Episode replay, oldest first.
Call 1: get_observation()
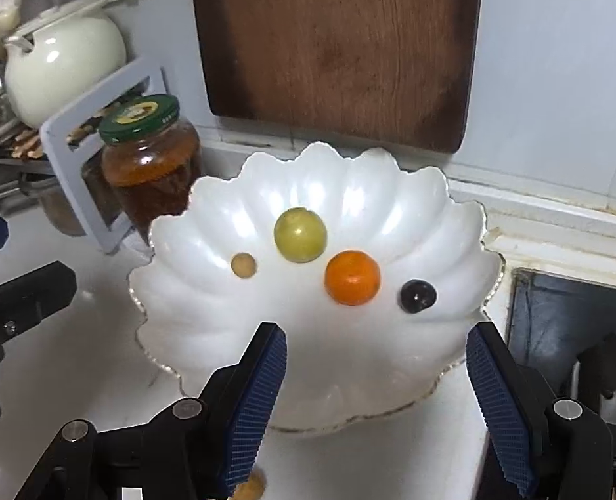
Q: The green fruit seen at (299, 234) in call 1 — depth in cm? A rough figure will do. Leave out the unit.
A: 35
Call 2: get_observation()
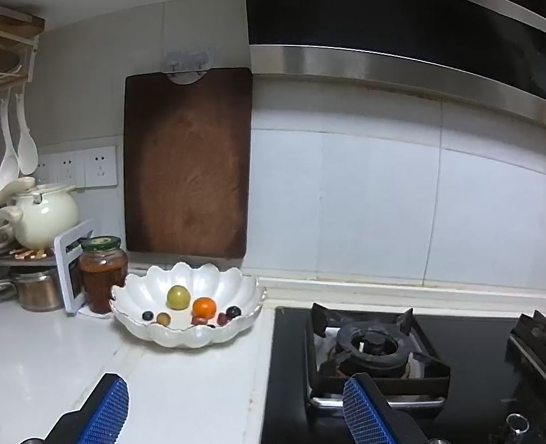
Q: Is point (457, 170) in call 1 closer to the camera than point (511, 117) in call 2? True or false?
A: True
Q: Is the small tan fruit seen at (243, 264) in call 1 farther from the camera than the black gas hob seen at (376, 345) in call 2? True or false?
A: False
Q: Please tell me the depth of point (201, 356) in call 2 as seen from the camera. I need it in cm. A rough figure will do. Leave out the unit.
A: 51
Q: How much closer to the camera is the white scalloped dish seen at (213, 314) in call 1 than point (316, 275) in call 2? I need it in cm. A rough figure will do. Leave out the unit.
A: 41
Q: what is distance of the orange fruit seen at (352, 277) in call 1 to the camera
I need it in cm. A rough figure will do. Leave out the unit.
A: 31
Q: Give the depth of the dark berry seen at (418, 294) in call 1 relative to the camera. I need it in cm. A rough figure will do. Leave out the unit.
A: 30
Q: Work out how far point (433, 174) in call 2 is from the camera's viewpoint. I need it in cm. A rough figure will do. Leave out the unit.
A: 68
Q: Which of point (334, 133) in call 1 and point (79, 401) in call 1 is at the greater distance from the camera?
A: point (334, 133) in call 1
